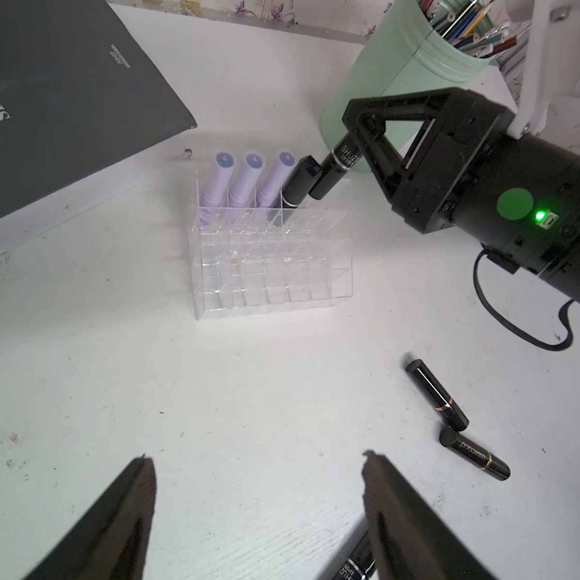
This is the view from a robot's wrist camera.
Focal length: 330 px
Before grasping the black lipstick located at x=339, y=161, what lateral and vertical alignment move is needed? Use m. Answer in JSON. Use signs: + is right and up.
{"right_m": 0.061, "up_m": 0.054}
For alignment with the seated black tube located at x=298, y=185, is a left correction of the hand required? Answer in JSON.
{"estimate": false}
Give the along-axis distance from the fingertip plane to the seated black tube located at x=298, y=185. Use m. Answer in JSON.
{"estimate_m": 0.211}
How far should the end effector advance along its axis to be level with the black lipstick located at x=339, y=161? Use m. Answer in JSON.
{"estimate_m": 0.209}
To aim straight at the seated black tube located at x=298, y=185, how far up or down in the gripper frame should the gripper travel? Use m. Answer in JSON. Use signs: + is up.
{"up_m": 0.037}
